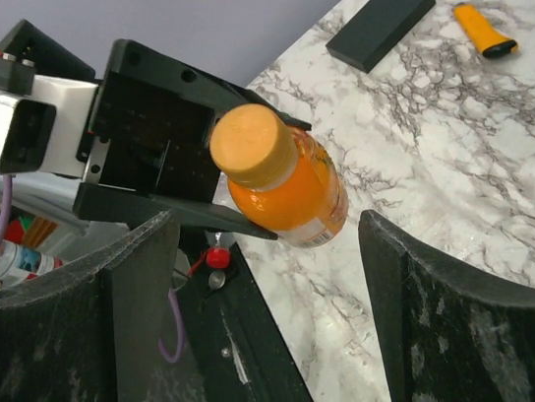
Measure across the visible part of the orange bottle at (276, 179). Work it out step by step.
Physical span ≈ 5.9 cm
Edges: (250, 219), (307, 134)
Apparent span = √((307 − 250)² + (219 − 134)²) = 102 px
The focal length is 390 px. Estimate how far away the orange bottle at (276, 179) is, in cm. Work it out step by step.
Distance from the camera = focal length × physical span / apparent span = 390 × 5.9 / 102 = 22.6 cm
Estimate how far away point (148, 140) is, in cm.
25.5
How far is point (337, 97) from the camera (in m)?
0.621
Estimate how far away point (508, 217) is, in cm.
40.3
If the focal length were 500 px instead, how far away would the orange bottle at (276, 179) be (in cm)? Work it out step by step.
Distance from the camera = focal length × physical span / apparent span = 500 × 5.9 / 102 = 28.9 cm
